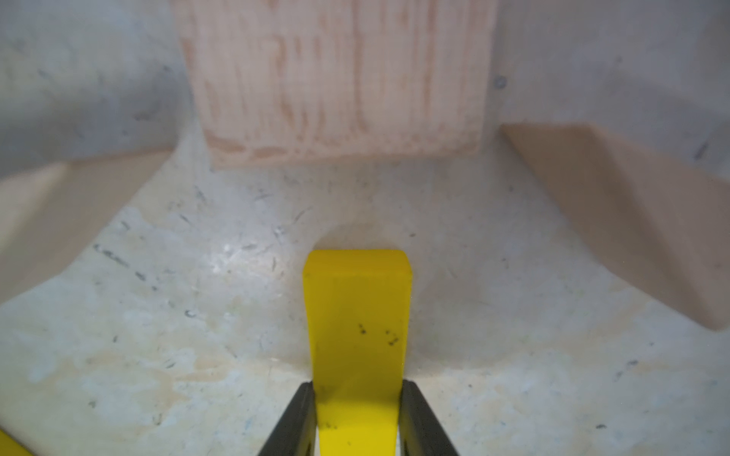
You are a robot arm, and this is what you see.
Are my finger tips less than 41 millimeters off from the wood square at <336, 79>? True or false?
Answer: false
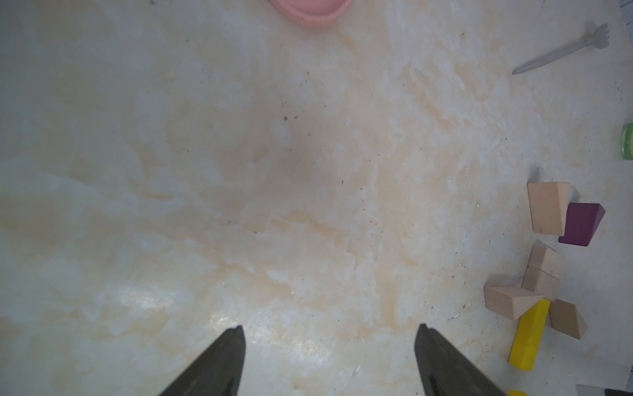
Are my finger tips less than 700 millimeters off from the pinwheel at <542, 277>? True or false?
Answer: true
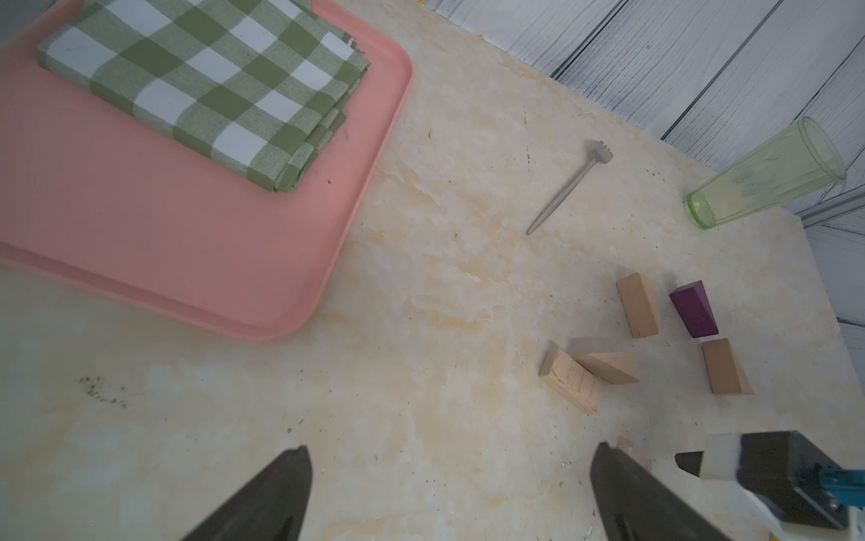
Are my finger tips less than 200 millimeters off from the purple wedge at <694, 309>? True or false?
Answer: false
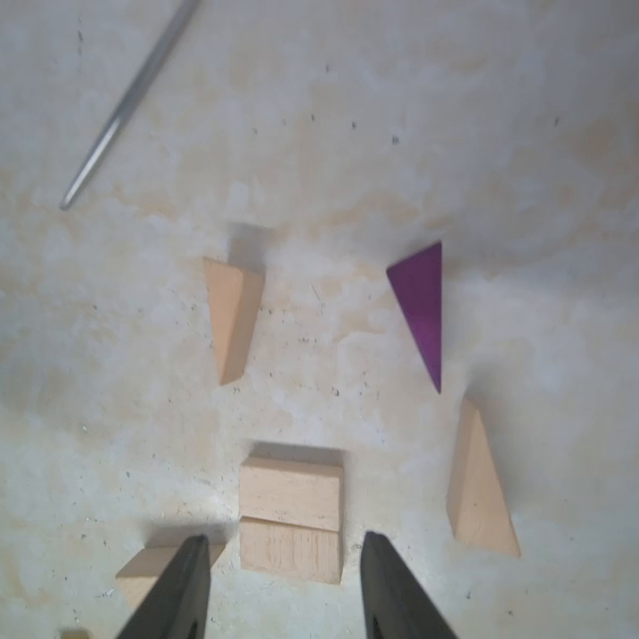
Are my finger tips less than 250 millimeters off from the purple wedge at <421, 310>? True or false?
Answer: true
